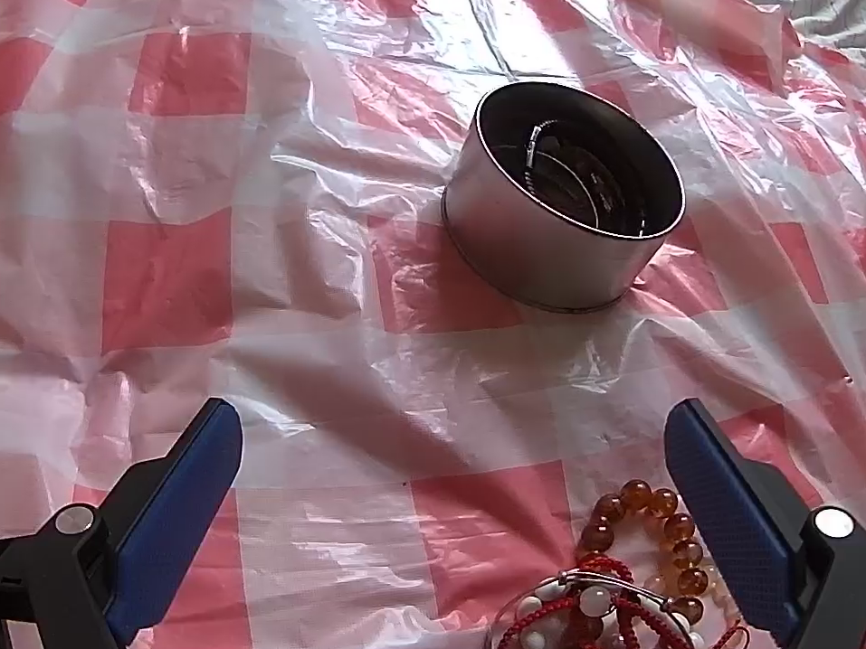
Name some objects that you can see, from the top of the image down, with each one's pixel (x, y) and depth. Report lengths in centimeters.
1. round silver disc: [74, 519], 6.4 cm
2. round silver disc: [831, 522], 6.5 cm
3. amber bead bracelet: [684, 576], 16.3 cm

